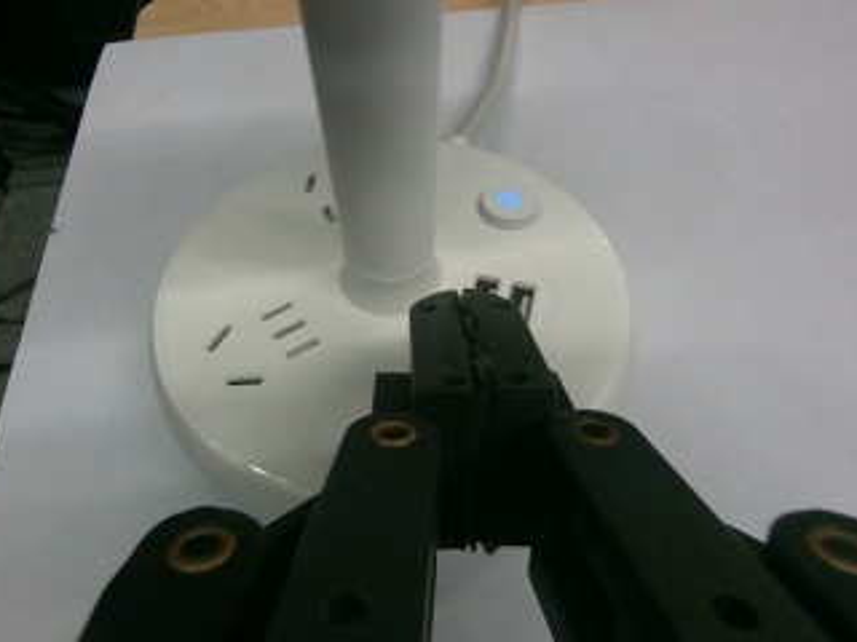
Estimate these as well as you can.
Query: Determine the physical width of the round button.
Result: That'd be about 16 millimetres.
